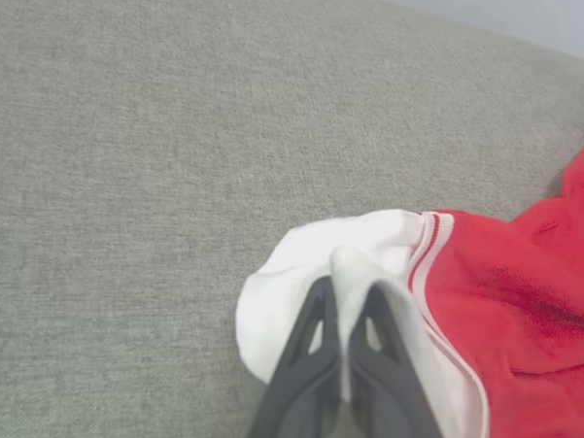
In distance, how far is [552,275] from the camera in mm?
192

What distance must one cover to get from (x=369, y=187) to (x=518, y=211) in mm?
91

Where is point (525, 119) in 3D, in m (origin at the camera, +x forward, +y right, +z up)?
(0.320, 0.164, 0.071)

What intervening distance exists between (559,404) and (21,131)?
0.240 meters

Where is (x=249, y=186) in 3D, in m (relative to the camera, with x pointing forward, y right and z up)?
(0.211, -0.017, 0.014)

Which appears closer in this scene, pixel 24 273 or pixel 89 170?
pixel 24 273

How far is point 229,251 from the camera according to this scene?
188 millimetres

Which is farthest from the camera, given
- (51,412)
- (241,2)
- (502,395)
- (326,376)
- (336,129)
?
(241,2)

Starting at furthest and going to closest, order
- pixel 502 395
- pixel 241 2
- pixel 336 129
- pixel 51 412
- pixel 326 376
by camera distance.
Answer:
pixel 241 2, pixel 336 129, pixel 502 395, pixel 51 412, pixel 326 376

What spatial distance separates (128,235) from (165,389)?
0.193ft

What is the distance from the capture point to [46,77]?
0.223 metres

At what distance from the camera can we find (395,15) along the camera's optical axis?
0.380 m

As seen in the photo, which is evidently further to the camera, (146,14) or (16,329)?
(146,14)

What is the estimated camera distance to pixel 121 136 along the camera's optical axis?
21.1 centimetres

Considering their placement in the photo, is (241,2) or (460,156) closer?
(460,156)

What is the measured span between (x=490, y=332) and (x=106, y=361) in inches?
5.58

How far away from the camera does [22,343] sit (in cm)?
15.2

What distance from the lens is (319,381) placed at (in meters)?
0.073

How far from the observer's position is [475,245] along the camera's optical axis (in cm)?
19.1

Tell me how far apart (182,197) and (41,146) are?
0.055 m

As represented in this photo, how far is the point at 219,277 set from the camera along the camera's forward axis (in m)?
0.180

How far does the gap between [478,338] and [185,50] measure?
20.4cm

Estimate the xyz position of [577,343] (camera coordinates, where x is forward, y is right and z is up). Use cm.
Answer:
(19.4, 12.9, -5.6)
